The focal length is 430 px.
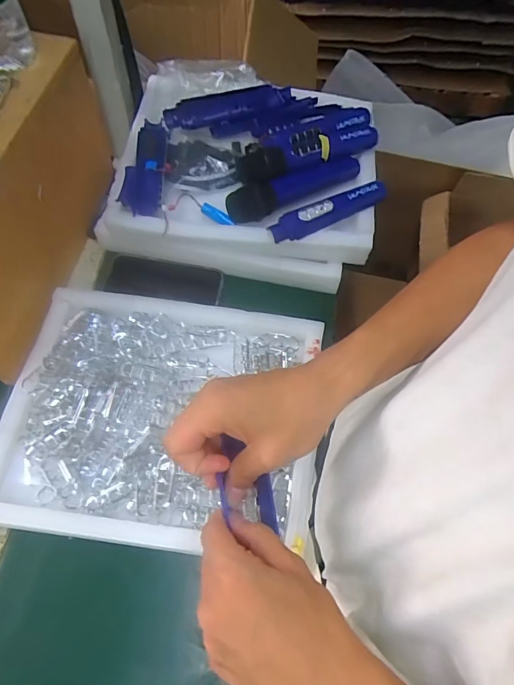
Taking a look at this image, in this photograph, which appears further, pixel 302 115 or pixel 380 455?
pixel 302 115

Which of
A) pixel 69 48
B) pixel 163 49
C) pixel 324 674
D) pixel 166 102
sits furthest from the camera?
pixel 163 49

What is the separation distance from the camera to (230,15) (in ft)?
3.545

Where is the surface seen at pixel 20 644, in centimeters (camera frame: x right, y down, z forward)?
(-23.4, 30.0, 42.5)

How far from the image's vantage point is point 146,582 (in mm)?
467

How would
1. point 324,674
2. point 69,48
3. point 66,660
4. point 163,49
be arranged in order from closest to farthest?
point 324,674
point 66,660
point 69,48
point 163,49

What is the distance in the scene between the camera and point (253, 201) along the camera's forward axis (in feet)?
1.855

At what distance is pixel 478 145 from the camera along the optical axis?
1.207 meters

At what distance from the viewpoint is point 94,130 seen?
646mm

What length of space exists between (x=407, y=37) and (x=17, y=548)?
6.956 feet

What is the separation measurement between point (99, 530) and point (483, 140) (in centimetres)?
133.4

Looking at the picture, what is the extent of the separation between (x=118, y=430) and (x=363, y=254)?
380 mm

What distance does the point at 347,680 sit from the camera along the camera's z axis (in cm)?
22.3

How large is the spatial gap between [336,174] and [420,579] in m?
0.524

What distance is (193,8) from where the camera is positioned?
1.075 meters

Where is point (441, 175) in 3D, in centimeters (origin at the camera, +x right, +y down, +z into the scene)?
(41.9, -38.0, 97.5)

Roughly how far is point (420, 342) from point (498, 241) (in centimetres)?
11.2

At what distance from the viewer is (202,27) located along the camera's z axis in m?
1.137

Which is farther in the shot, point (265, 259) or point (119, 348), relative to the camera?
point (265, 259)

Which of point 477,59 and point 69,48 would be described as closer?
point 69,48

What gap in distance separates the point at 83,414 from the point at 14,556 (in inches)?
6.40

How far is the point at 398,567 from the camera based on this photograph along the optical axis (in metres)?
0.262

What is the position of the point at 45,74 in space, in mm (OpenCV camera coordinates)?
(-245, -311, 496)
